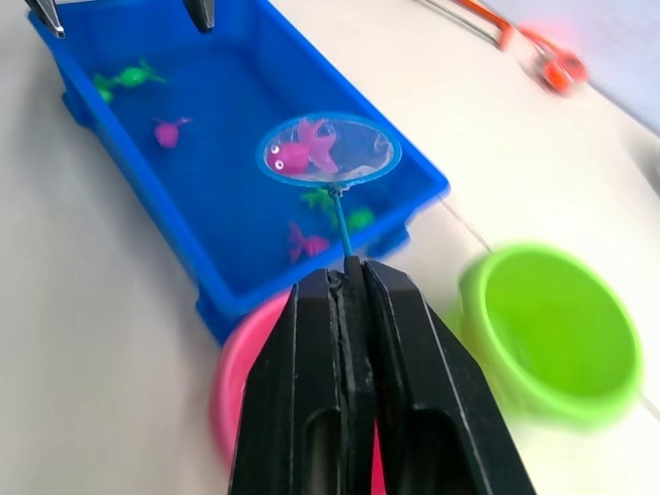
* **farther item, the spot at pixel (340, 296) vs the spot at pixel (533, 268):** spot at pixel (533, 268)
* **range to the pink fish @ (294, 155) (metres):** 0.215
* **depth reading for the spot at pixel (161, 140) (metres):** 0.328
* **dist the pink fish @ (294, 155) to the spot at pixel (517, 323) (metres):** 0.211
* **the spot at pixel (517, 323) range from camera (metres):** 0.302
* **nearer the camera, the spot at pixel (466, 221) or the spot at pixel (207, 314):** spot at pixel (207, 314)
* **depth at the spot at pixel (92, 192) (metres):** 0.304
